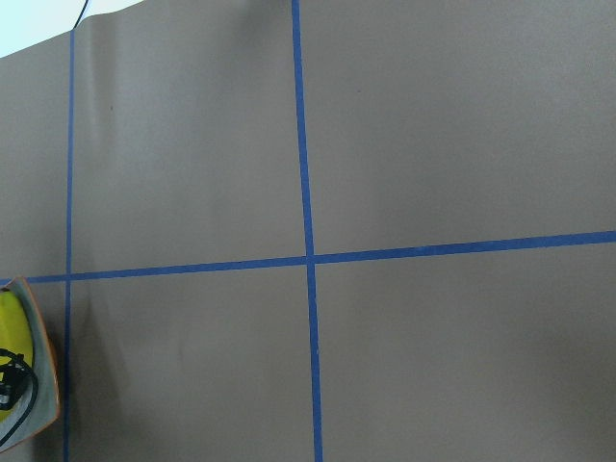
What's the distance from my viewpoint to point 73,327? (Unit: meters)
0.658 m.
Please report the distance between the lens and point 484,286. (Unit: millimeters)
432 mm.
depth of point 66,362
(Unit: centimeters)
65.7 cm.
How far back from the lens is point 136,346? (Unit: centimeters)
60.6 cm.
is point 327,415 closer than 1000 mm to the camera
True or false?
True.
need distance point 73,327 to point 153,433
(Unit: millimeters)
205 mm.
